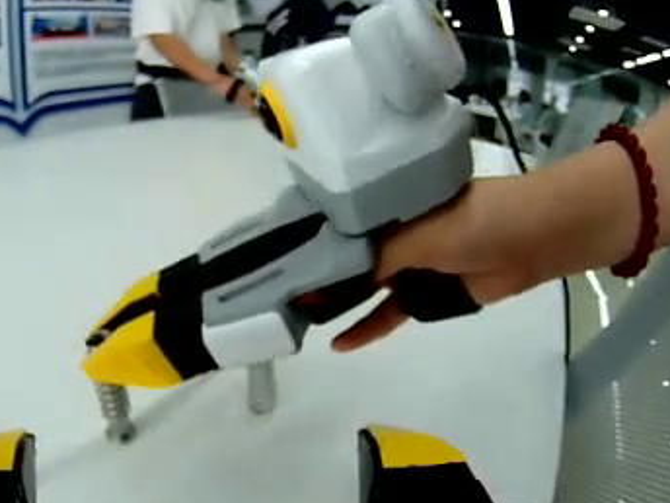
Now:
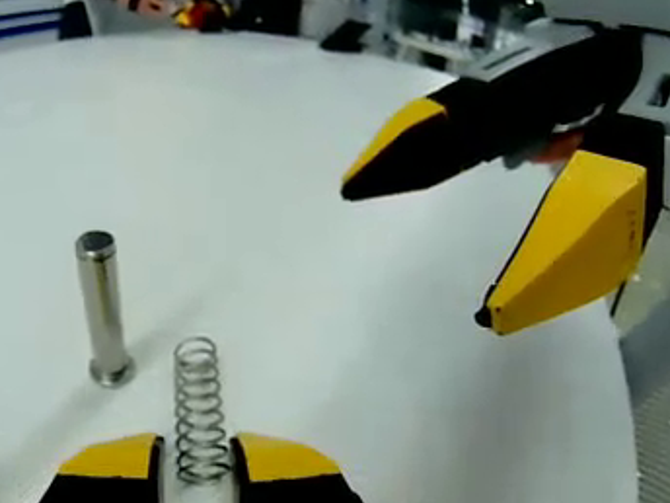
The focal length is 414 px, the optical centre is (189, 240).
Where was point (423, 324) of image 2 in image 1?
[400, 345]
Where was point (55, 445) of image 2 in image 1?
[185, 396]
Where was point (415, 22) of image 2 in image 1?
[466, 82]
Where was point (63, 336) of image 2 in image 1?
hidden
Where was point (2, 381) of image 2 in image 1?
hidden
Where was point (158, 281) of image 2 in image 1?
hidden
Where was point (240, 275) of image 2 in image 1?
hidden
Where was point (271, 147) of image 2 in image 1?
hidden
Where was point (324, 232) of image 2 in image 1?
hidden
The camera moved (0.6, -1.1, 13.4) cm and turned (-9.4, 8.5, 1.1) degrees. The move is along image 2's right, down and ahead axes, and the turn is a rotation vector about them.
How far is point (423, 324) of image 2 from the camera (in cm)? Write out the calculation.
In image 1: (400, 345)
Lens distortion: too large to triangulate
Depth: about 16.9 cm
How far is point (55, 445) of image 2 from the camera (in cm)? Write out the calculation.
In image 1: (185, 396)
Lens distortion: too large to triangulate
Depth: about 11.8 cm
